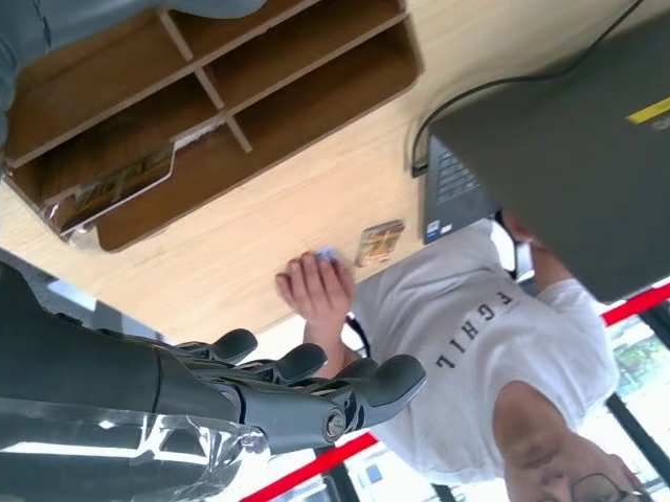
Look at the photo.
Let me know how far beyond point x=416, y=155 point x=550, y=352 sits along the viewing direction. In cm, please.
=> 34.3 cm
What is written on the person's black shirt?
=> The shirt is white, and the letters F G H I J are visible on it.
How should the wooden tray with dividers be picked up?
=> Grip it firmly by its outer edges and keep it level so that nothing inside slides out.
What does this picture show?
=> Dark robotic hands reach over a light wooden table with a divided wooden tray and a laptop, while a person in glasses sits across from them, appearing upside down.
